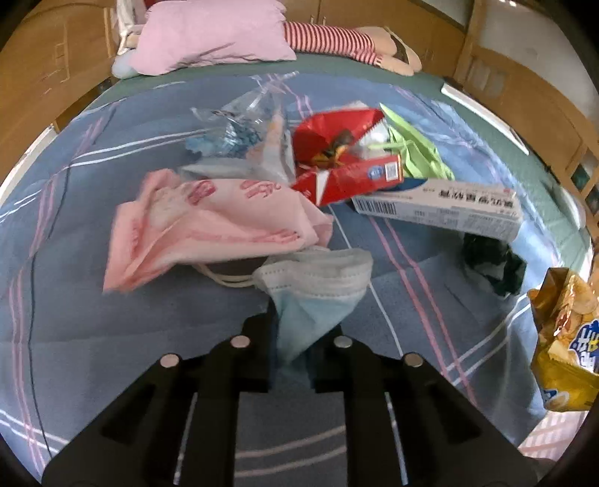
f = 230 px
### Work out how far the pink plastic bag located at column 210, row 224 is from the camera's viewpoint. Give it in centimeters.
11.1cm

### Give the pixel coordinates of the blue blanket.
column 113, row 336

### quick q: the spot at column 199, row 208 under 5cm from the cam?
Nope

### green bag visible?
Yep

